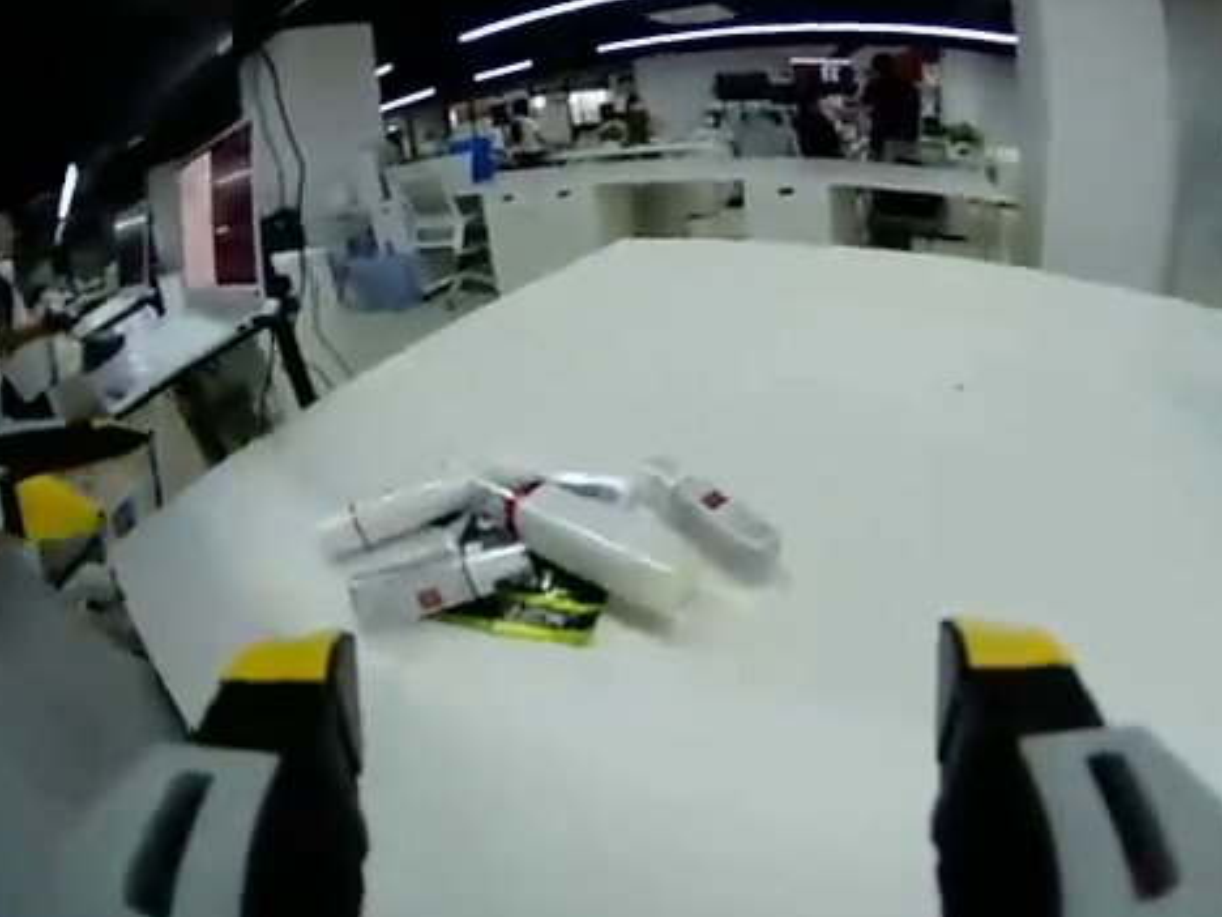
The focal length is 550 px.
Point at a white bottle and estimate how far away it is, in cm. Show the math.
Pixel: (607, 542)
Edge pixels: (578, 575), (617, 504)
Apparent span = sqrt((617 - 578)^2 + (575 - 504)^2) = 81 px
Real span ≈ 5.0 cm
Distance from the camera = focal length * real span / apparent span = 550 * 5.0 / 81 = 34.0 cm
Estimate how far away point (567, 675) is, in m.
0.27
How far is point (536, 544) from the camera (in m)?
0.33
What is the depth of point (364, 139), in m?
4.10
